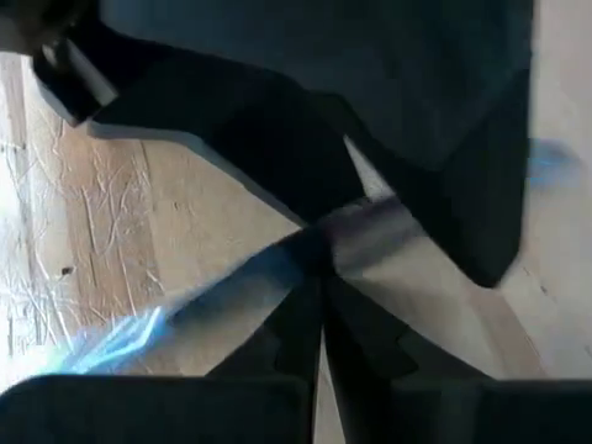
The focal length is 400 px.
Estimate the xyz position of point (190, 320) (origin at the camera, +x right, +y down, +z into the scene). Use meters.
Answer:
(-0.031, 0.028, 0.115)

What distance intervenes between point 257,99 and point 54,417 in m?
0.072

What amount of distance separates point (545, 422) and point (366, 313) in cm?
4.6

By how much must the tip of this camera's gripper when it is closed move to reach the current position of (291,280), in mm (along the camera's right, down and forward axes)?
(-9, -4, 3)

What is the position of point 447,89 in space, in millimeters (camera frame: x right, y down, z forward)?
(18, -16, 49)

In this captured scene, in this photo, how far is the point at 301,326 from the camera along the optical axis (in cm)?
7.5

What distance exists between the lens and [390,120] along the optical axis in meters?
0.051

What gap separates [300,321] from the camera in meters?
0.077

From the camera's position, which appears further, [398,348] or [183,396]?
[398,348]

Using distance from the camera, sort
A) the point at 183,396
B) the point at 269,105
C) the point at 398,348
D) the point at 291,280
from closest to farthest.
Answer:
the point at 183,396 → the point at 398,348 → the point at 269,105 → the point at 291,280

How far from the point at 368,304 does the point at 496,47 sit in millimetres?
54

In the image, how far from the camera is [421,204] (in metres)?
0.063

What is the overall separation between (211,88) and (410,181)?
53 mm

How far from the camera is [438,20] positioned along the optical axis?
44 mm

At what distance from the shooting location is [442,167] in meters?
0.055

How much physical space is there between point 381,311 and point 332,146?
42mm

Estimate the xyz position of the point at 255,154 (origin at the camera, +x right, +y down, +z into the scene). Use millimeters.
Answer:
(-9, -15, 91)

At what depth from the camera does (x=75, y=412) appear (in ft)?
0.114

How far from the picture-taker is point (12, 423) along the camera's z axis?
3.5 centimetres

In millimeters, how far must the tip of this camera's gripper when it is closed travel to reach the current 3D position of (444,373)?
52

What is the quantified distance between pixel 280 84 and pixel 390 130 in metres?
0.046

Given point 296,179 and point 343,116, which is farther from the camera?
point 296,179

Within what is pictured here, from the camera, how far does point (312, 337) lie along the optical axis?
7.3 centimetres

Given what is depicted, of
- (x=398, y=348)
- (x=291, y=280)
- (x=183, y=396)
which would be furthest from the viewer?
(x=291, y=280)

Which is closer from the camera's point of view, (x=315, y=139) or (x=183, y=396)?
(x=183, y=396)

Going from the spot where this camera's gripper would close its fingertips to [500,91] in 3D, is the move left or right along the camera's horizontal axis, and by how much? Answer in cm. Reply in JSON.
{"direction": "right", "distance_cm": 2.0}
